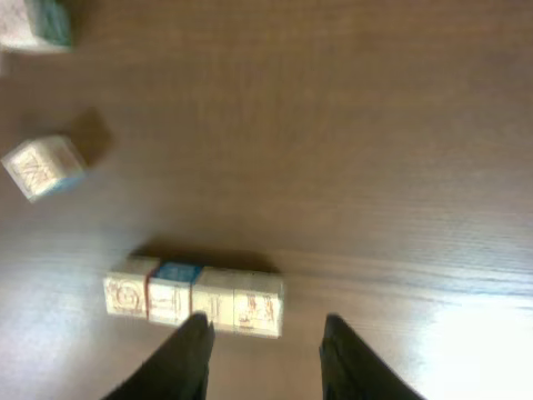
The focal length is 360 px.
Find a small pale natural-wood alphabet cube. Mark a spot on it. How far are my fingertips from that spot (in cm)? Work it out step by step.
Where the fingertips would meet: pixel (262, 331), depth ≈ 9.5 cm
Small pale natural-wood alphabet cube: pixel (127, 279), depth ≈ 25.6 cm
Ahead = object depth - fingertip depth = 25.6 - 9.5 = 16.1 cm
Right of the fingertips ≈ -9.7 cm
Down from the fingertips ≈ 2.2 cm
Straight-line distance = √(ahead² + right² + down²) = √(16.1² + (-9.7)² + 2.2²) = 18.9 cm
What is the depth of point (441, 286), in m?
0.25
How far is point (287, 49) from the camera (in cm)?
22.8
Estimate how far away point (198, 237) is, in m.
0.27
